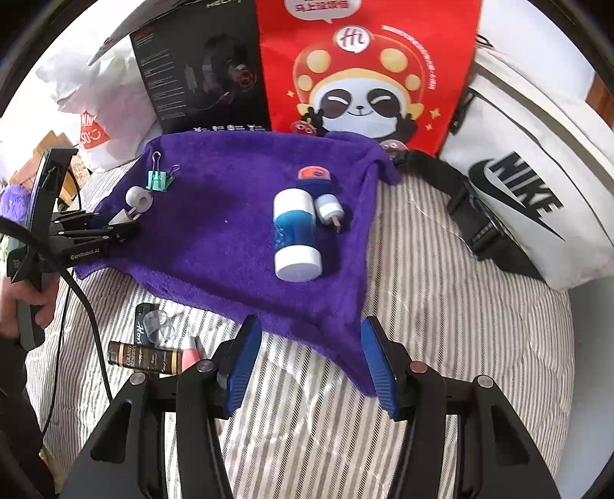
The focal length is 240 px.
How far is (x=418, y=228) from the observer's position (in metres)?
0.231

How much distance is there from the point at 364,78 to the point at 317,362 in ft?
0.924

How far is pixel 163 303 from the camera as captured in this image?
19.4cm

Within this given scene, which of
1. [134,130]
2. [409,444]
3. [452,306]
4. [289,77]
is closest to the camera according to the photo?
[409,444]

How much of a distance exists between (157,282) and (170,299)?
32 millimetres

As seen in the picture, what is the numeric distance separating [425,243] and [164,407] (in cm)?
24.4

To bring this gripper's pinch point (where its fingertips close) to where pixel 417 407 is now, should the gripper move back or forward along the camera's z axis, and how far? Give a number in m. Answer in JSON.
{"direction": "back", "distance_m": 0.073}

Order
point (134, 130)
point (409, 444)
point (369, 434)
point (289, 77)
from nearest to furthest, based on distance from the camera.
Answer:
point (409, 444), point (369, 434), point (289, 77), point (134, 130)

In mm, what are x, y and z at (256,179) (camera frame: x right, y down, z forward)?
(-65, -96, 260)

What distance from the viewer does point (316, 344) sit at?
14.9cm

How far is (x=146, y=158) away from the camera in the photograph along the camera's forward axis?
0.267m

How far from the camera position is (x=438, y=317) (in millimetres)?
185

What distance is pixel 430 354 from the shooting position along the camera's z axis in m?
0.169

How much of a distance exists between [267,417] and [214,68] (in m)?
0.390

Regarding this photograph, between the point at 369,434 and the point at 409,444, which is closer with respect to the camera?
the point at 409,444

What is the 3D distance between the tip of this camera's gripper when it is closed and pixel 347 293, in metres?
0.041

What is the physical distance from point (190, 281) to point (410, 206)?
0.243 metres

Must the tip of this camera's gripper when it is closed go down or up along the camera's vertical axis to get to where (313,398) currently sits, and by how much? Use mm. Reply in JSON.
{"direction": "down", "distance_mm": 68}

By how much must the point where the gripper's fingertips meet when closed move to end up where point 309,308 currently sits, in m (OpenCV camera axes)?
(-0.004, 0.002, 0.058)

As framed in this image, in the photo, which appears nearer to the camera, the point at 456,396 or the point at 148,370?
the point at 456,396

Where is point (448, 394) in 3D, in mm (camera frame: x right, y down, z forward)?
(48, 47, 63)

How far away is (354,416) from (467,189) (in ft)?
0.797

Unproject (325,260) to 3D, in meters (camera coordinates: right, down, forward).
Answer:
(0.012, 0.000, 0.208)

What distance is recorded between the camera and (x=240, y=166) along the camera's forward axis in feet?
0.895

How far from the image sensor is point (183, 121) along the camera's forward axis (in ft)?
0.956

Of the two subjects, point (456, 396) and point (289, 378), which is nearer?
point (456, 396)

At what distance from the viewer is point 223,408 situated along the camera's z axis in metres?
0.060
